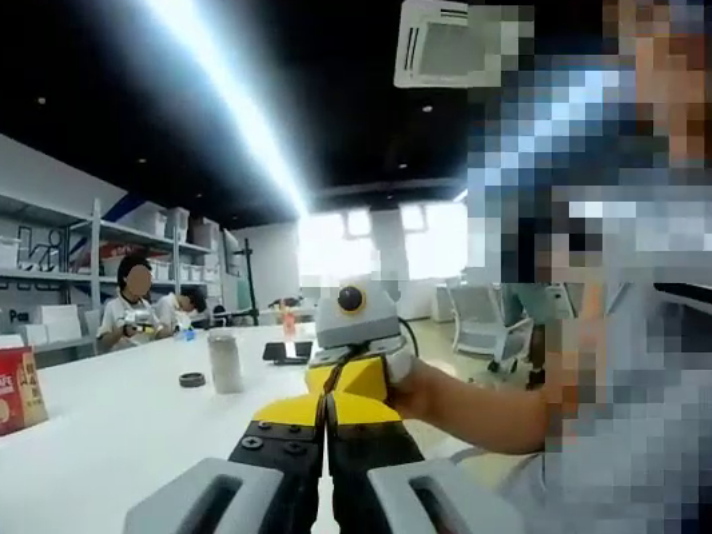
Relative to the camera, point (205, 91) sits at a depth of 1.8 meters.
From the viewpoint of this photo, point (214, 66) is 1.4 meters away.
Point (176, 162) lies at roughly 2.7 meters from the camera.
